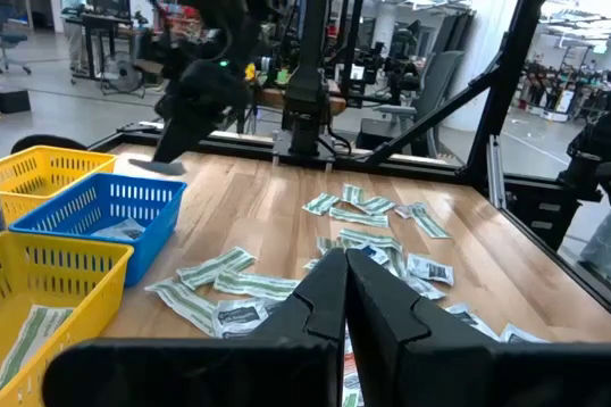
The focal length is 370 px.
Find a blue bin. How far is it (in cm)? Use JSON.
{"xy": [110, 198], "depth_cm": 45.2}
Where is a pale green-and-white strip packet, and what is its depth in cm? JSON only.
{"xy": [197, 276], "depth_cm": 37.8}
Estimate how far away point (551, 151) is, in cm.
338.6
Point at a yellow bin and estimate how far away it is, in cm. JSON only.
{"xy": [22, 271], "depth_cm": 31.7}
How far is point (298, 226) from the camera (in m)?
0.511
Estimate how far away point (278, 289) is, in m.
0.376
